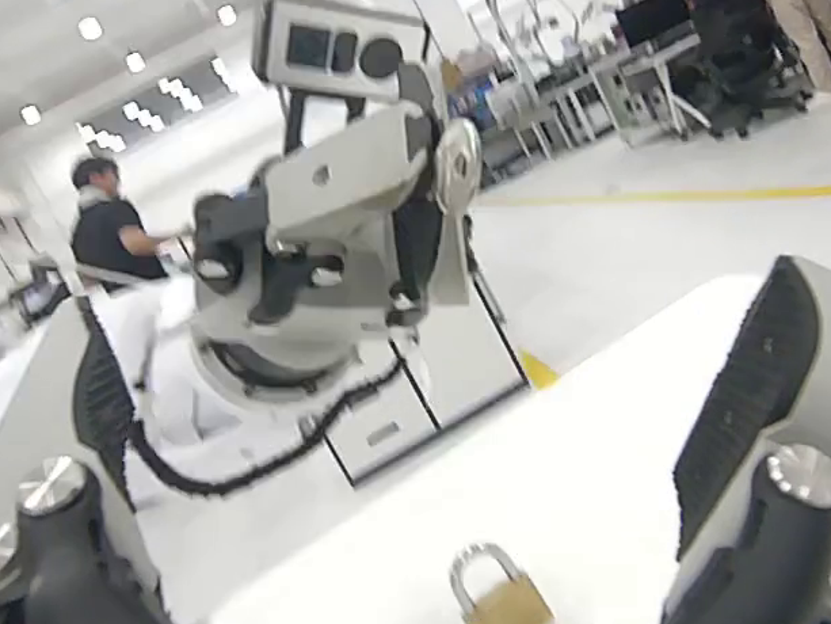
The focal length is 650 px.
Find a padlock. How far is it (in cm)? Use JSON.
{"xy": [513, 613], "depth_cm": 36.4}
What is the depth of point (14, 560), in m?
0.082
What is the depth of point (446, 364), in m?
2.356
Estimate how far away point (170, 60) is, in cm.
673.5
